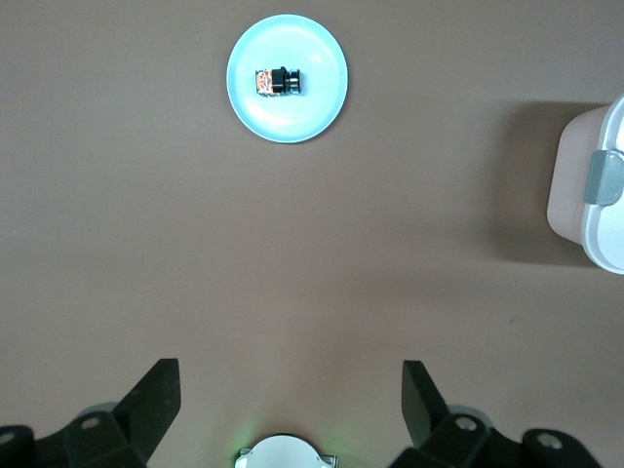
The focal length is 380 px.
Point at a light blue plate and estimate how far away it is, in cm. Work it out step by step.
Pixel: (291, 41)
Edges: (226, 78), (347, 78)
Apparent size = 347 - 226 = 121 px
True size: about 18.4 cm
Depth = focal length * true size / apparent size = 380 * 18.4 / 121 = 57.8 cm
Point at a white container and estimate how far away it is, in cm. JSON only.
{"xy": [586, 202], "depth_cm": 46.4}
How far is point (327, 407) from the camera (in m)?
0.701
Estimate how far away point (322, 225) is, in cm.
63.3
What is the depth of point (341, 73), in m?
0.570
